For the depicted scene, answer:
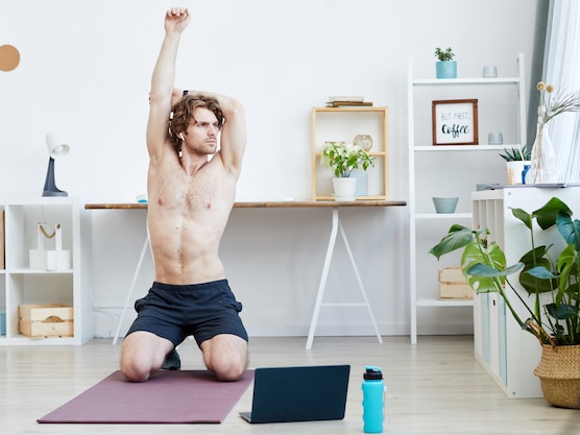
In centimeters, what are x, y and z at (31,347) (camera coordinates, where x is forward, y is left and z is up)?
(455, 133, -67)

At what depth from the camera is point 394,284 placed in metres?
4.91

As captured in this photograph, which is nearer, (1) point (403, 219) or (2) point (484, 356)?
(2) point (484, 356)

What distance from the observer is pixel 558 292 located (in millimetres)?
2953

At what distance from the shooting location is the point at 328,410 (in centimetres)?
278

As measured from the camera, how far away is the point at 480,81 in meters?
4.60

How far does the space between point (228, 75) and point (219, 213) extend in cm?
143

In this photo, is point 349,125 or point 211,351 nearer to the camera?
point 211,351

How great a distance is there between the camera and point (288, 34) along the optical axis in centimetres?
488

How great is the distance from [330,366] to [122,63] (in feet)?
9.06

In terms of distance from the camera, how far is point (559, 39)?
4.14 m

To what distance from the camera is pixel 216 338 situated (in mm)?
3460

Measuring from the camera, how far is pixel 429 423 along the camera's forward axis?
2.75m

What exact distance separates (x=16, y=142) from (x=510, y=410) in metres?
3.24

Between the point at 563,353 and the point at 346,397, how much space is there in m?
0.72

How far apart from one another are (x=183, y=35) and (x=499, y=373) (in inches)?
103

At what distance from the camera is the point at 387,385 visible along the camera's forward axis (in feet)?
11.2

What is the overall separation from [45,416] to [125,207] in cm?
177

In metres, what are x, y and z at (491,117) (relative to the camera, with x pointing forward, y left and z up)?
(4.85, -1.11, 0.55)

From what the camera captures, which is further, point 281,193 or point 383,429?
point 281,193

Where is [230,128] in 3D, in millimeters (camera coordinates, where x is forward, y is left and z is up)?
(3683, 250, 370)

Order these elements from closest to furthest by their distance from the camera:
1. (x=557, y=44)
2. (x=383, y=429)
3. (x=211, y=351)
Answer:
(x=383, y=429) < (x=211, y=351) < (x=557, y=44)

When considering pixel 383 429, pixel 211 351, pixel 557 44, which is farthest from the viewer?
pixel 557 44
